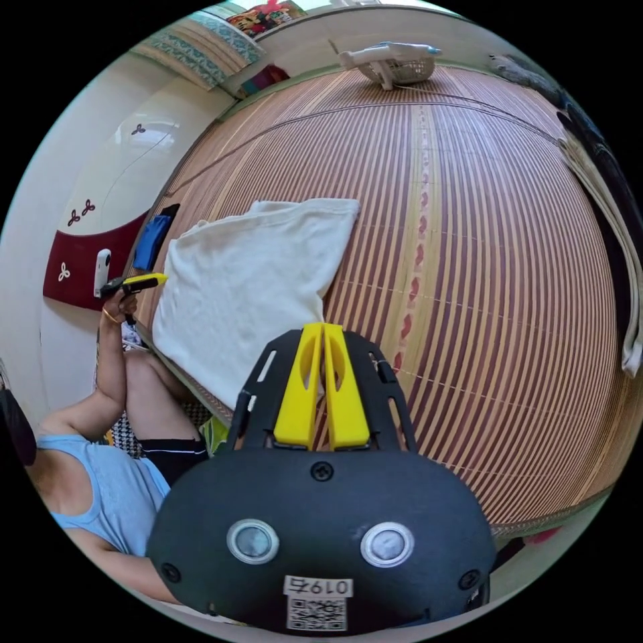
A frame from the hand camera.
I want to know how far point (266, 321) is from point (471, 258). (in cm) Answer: 36.1 centimeters
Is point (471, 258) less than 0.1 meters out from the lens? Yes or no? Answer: no
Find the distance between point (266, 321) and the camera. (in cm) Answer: It's about 35.0 centimeters away.
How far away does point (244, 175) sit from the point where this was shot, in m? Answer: About 0.474 meters from the camera.
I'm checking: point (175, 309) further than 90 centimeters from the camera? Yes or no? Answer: no
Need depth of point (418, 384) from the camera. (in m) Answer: Around 0.225 meters.
